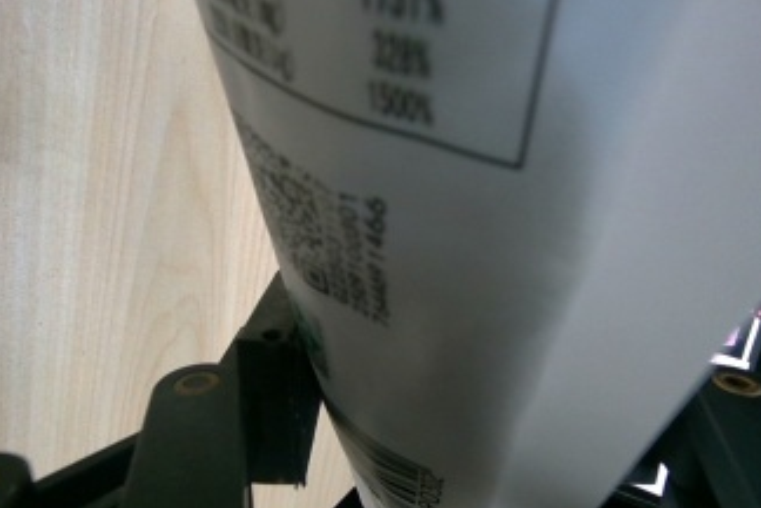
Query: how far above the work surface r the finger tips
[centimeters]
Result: 11.7
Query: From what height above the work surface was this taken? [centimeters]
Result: 15.1
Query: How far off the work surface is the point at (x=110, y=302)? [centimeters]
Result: 0.0
